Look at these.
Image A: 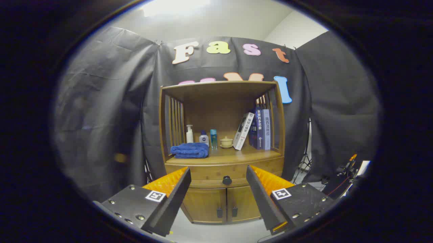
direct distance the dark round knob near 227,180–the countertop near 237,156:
5.9 in.
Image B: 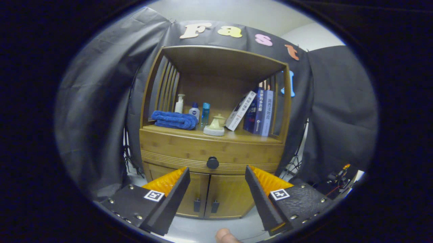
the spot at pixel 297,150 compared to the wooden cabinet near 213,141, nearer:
The wooden cabinet near 213,141.
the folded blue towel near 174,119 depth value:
15.2 in.
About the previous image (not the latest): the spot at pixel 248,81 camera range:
17.6 in.
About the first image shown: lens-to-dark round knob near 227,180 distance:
15.7 in.
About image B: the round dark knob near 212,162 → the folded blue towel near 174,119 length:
8.7 in.
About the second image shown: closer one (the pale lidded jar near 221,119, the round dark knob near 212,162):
The round dark knob.
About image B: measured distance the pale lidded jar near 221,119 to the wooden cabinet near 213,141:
10.9 in.
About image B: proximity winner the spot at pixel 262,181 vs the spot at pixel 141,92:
The spot at pixel 262,181.
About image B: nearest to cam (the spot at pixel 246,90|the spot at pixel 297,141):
The spot at pixel 246,90.
